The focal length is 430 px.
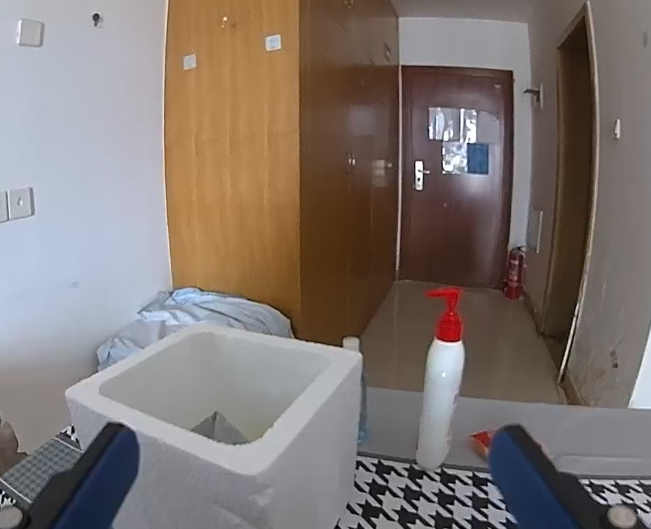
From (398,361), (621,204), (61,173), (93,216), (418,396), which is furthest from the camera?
(398,361)

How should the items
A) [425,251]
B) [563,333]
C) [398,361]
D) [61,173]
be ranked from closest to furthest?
[61,173], [398,361], [563,333], [425,251]

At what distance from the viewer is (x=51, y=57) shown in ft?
3.298

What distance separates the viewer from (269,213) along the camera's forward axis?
5.091ft

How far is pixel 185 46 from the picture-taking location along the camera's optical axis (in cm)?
149.3

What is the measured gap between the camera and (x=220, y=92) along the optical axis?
1.501 m

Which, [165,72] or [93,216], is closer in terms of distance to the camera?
[93,216]

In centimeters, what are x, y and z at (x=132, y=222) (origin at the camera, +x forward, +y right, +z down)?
(148.0, -72.8, -17.1)

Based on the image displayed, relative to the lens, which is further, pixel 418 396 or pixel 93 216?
pixel 93 216

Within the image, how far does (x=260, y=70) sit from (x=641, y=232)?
1.519 meters

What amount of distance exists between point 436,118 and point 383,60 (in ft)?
3.213

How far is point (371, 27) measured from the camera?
246.2 cm

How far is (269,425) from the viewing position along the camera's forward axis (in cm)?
38.0

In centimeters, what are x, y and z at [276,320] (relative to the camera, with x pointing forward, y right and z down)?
(152.7, -18.0, 20.3)

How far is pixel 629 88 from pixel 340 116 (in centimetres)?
131.1

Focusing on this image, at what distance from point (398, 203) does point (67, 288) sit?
3.179 metres

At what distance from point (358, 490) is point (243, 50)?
4.977ft

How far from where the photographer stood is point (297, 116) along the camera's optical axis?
1437mm

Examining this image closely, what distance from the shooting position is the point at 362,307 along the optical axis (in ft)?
8.866

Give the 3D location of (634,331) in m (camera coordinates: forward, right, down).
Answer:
(1.220, 1.127, 0.211)

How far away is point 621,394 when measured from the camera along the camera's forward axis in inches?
49.12

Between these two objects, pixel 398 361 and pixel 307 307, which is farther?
pixel 398 361

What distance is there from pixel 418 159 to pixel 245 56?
2616 millimetres
